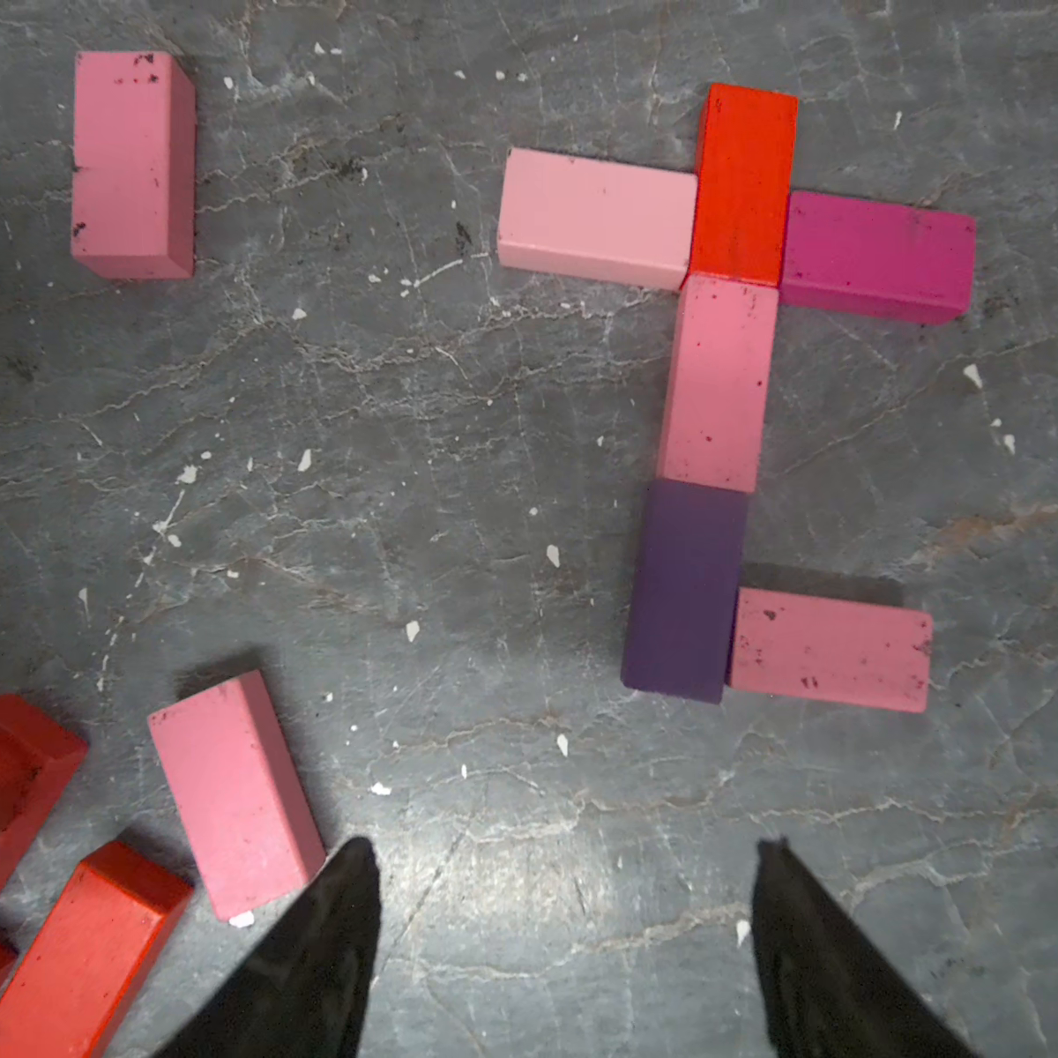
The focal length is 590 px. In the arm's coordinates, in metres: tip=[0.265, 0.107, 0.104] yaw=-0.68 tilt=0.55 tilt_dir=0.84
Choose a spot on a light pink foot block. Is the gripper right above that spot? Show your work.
Light pink foot block: pixel (227, 762)
Where the gripper would land: (569, 726)
Gap right in the image ≈ -0.099 m
Gap up in the image ≈ -0.006 m
Image right, in the arm's axes = (cos(yaw), sin(yaw)) = (cos(-0.68), sin(-0.68)) = (0.778, -0.629)
Image up, in the arm's axes = (-sin(yaw), cos(yaw)) = (0.629, 0.778)
Move = gap right · image right + gap up · image up = -0.099 · (0.778, -0.629) + (-0.006) · (0.629, 0.778) = (-0.081, 0.058) m
Goal = tip + move = (0.265, 0.107) + (-0.081, 0.058) = (0.184, 0.165) m
Distance to move = √((-0.081)² + 0.058²) = 0.100 m
Lined up (within 0.02 m)? 0.100 ≥ 0.02, so no
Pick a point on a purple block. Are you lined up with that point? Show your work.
Purple block: pixel (873, 258)
Where the gripper would land: (569, 726)
Gap right in the image ≈ 0.094 m
Gap up in the image ≈ 0.139 m
Image right, in the arm's axes = (cos(yaw), sin(yaw)) = (cos(-0.68), sin(-0.68)) = (0.778, -0.629)
Image up, in the arm's axes = (-sin(yaw), cos(yaw)) = (0.629, 0.778)
Move = gap right · image right + gap up · image up = 0.094 · (0.778, -0.629) + 0.139 · (0.629, 0.778) = (0.161, 0.049) m
Goal = tip + move = (0.265, 0.107) + (0.161, 0.049) = (0.426, 0.156) m
Distance to move = √(0.161² + 0.049²) = 0.168 m
Lined up (within 0.02 m)? 0.168 ≥ 0.02, so no
